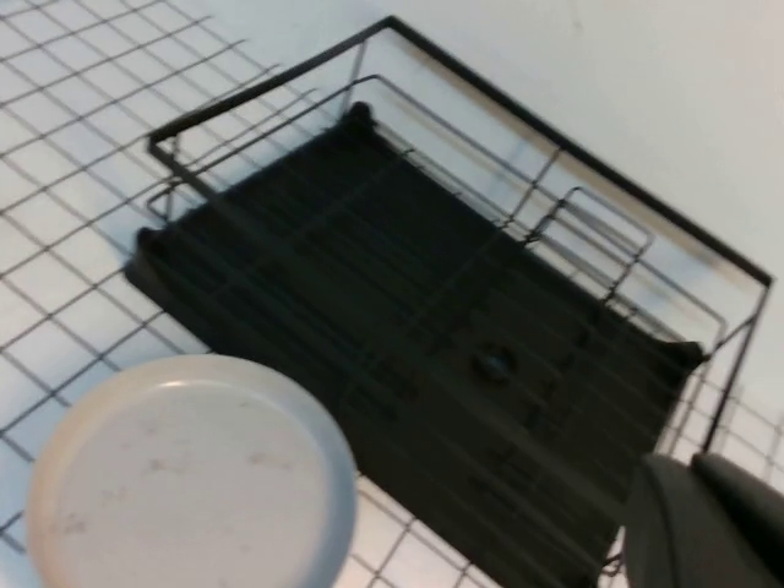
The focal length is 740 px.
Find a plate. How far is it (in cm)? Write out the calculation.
Position in the image: (185, 472)
Endpoints: (33, 471), (355, 471)
Size in pixels = 355 - 33 = 322 px
Physical size: about 19.4 cm
Distance from the camera = focal length * physical size / size in pixels = 740 * 19.4 / 322 = 44.6 cm
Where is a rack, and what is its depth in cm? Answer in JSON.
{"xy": [430, 306], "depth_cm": 64.2}
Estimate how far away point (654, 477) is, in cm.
10.4
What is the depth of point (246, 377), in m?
0.52
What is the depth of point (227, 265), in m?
0.59
